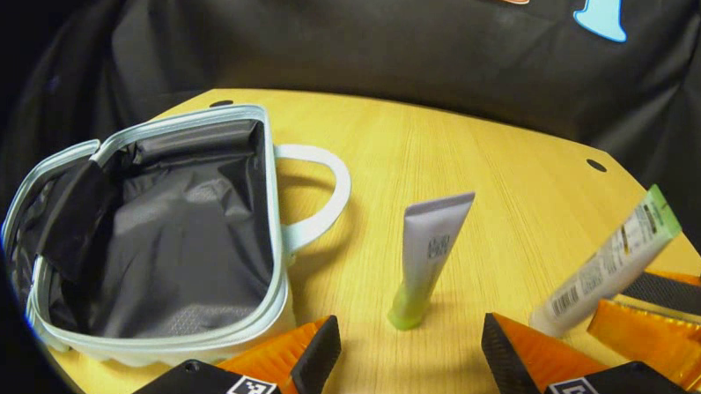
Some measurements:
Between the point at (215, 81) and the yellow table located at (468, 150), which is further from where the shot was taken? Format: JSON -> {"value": "point at (215, 81)"}
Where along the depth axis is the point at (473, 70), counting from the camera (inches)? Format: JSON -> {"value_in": 19.4}
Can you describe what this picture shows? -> An open case with a dark lining sits on a light wooden table beside two pale tubes, with orange and black gripper fingers at the bottom and a dark cloth behind.
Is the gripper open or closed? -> The gripper is open.
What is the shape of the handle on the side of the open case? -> The handle is a curved loop.
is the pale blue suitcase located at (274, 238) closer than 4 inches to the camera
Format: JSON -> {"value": false}
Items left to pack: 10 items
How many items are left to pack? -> There are 10 items left to pack.
